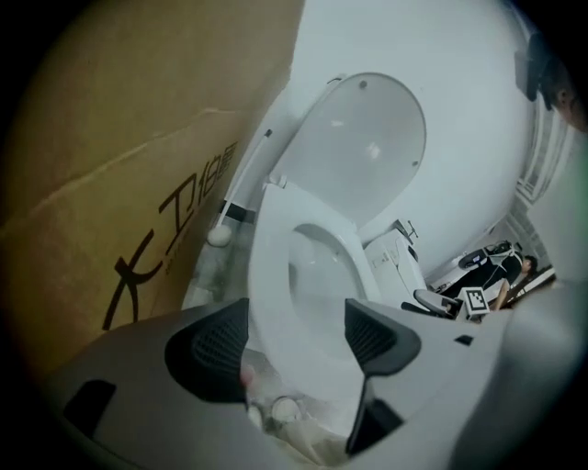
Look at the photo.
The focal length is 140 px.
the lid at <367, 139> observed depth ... 0.270 meters
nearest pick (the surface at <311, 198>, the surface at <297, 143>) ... the surface at <297, 143>
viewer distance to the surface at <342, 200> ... 0.379 meters
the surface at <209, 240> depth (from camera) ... 0.509 meters
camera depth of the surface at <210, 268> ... 0.481 meters
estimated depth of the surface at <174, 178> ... 0.084 meters
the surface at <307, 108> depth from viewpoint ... 0.377 meters
